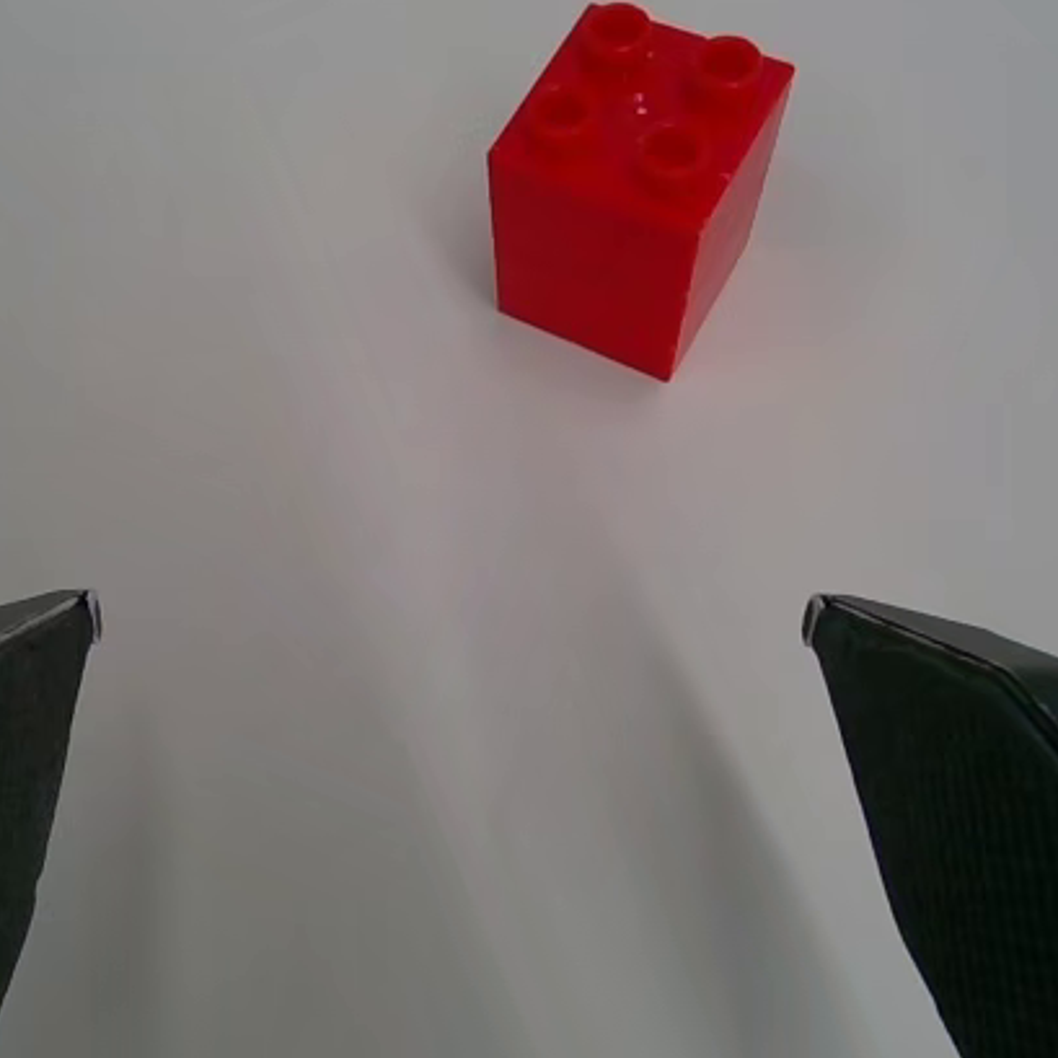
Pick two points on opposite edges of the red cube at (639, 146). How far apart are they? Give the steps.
Actual size ~ 4.6 cm
Opposite edges: (558, 335), (690, 31)
Size in pixels = sqrt((690 - 558)**2 + (335 - 31)**2) = 331 px
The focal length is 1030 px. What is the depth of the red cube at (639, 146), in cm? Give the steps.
Distance = focal length * actual size / size in pixels = 1030 * 4.6 / 331 = 14.3 cm
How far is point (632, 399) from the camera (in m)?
0.15
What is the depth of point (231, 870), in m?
0.13
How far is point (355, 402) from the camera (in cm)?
16.2
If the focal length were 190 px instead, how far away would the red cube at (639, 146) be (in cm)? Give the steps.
Distance = focal length * actual size / size in pixels = 190 * 4.6 / 331 = 2.6 cm
